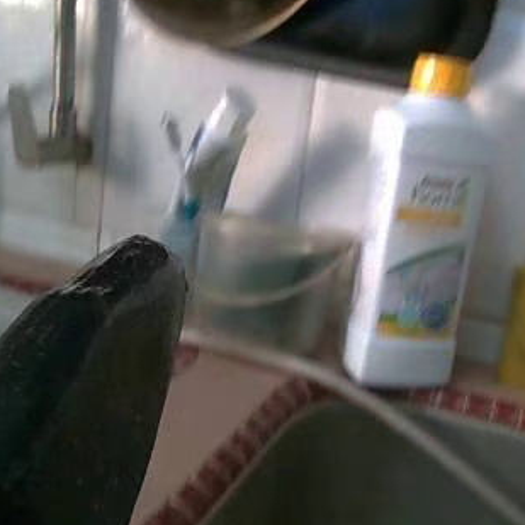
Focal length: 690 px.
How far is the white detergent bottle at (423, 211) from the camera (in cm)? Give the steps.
Real size ≈ 22.1 cm
Edge pixels: (401, 388), (443, 61)
Size in pixels = √((443 − 401)² + (388 − 61)²) = 330 px
Depth = focal length × real size ÷ size in pixels = 690 × 22.1 ÷ 330 = 46.2 cm
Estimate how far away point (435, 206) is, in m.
0.444
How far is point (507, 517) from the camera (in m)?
0.458
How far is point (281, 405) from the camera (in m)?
0.434
